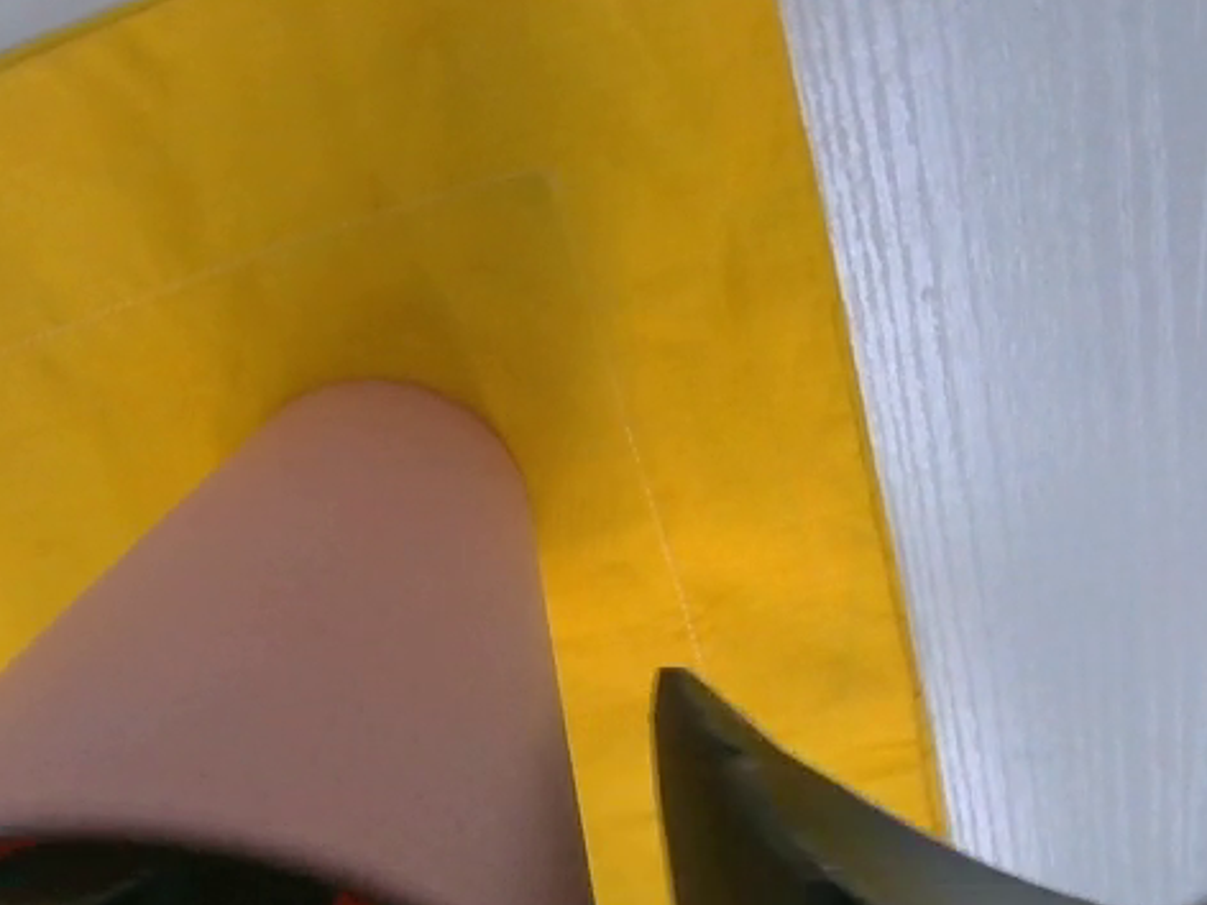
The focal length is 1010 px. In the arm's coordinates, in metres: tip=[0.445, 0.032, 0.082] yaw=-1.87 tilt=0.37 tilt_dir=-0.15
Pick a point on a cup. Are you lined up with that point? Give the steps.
Cup: pixel (326, 668)
Where the gripper would land: (521, 517)
Offset right in the picture ≈ -0.015 m
Offset up in the picture ≈ 0.030 m (measured in the arm's xy plane; from this camera angle, the point appears below the landing spot)
Picture right, in the arm's axes = (cos(yaw), sin(yaw)) = (cos(-1.87), sin(-1.87)) = (-0.295, -0.956)
Picture up, in the arm's axes = (-sin(yaw), cos(yaw)) = (0.956, -0.295)
Move = offset right · picture right + offset up · picture up = -0.015 · (-0.295, -0.956) + 0.030 · (0.956, -0.295) = (0.033, 0.005) m
New position = tip + move = (0.445, 0.032) + (0.033, 0.005) = (0.478, 0.037) m
Distance to move = √(0.033² + 0.005²) = 0.033 m
Lined up (within 0.02 m)? 0.033 ≥ 0.02, so no
